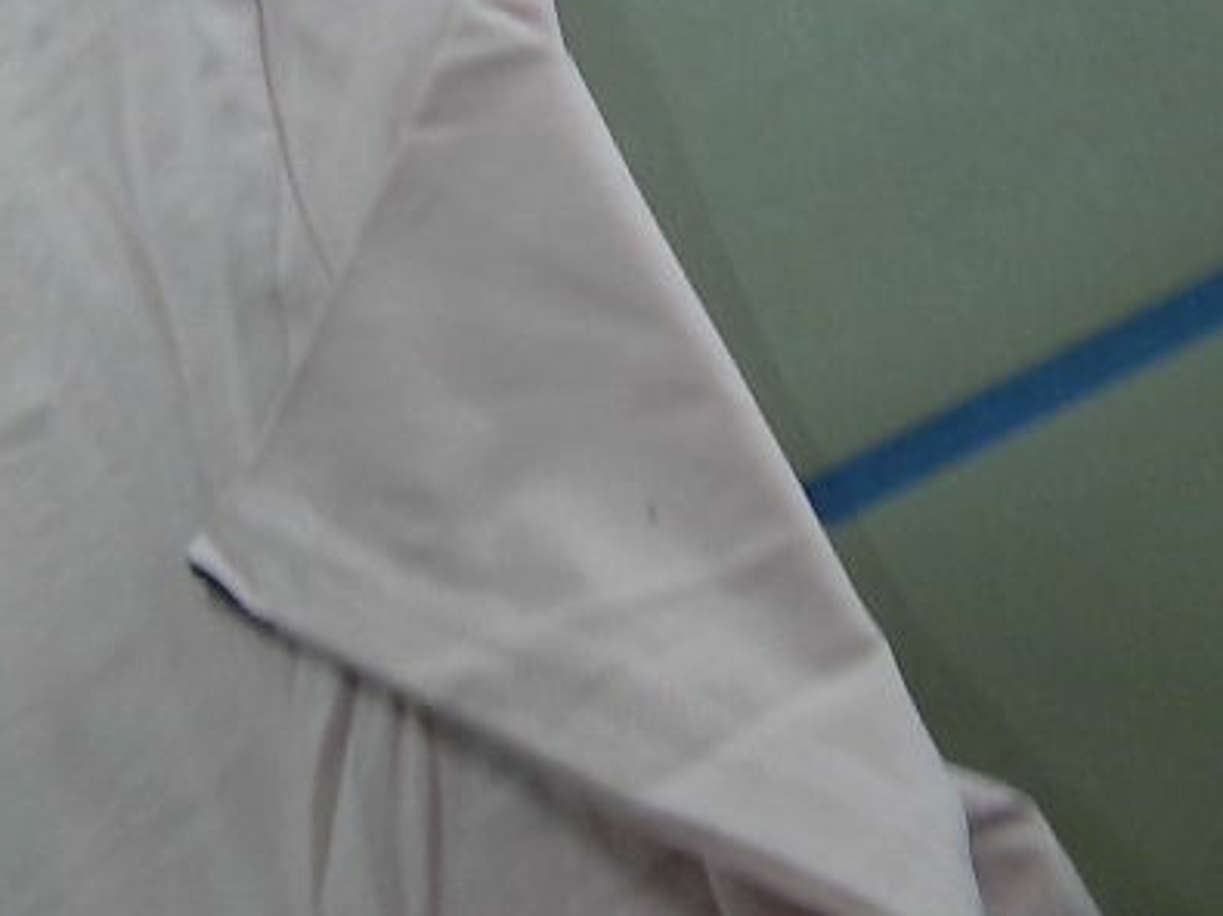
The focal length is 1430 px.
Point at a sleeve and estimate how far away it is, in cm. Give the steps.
Position in the image: (518, 496)
Edges: (291, 634), (755, 405)
Span in pixels = √((755 - 291)² + (634 - 405)²) = 517 px
True span ≈ 10.1 cm
Distance = focal length × true span / span in pixels = 1430 × 10.1 / 517 = 27.9 cm
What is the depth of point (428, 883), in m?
0.26
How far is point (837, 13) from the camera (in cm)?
29.6
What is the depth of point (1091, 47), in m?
0.28
